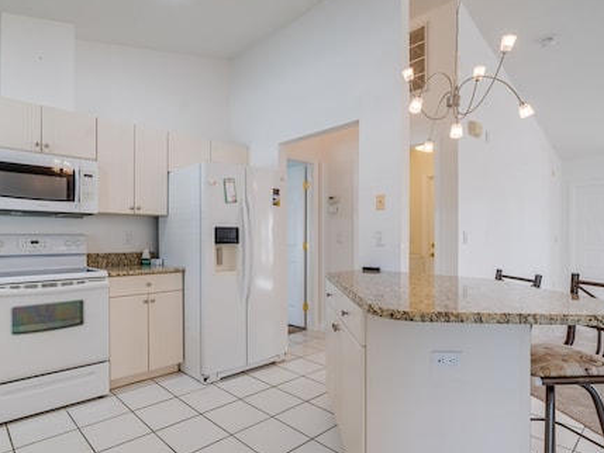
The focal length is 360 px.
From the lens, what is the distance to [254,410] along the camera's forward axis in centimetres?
235

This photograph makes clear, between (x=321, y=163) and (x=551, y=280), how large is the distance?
454 cm

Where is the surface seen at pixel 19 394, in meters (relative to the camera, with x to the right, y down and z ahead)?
(-1.77, 1.05, 1.99)

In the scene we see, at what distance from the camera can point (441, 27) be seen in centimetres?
347

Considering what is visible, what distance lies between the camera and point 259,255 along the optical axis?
10.1 feet

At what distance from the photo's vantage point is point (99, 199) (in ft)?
8.91

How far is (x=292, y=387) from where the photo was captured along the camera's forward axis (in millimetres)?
2739

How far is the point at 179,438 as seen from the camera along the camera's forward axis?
1.95 meters

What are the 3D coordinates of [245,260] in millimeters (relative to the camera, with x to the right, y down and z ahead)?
(-495, 293, 2967)

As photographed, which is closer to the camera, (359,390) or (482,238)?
(359,390)

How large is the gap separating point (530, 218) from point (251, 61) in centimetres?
412

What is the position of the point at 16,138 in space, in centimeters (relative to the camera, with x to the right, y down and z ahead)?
(-202, -62, 229)

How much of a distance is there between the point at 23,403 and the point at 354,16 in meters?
3.65

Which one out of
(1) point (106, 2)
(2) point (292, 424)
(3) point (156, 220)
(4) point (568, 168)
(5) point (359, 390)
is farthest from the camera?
(4) point (568, 168)

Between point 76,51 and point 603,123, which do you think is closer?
point 76,51

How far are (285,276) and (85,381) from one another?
1.79 m

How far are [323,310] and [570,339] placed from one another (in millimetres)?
2645

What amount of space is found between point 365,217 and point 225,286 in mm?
1246

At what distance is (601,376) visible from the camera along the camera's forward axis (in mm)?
1425

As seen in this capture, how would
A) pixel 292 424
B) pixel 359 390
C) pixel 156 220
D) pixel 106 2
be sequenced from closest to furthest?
pixel 359 390, pixel 292 424, pixel 106 2, pixel 156 220

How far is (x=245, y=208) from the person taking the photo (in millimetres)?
2970

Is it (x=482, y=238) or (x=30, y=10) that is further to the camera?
(x=482, y=238)

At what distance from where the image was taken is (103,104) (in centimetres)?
314
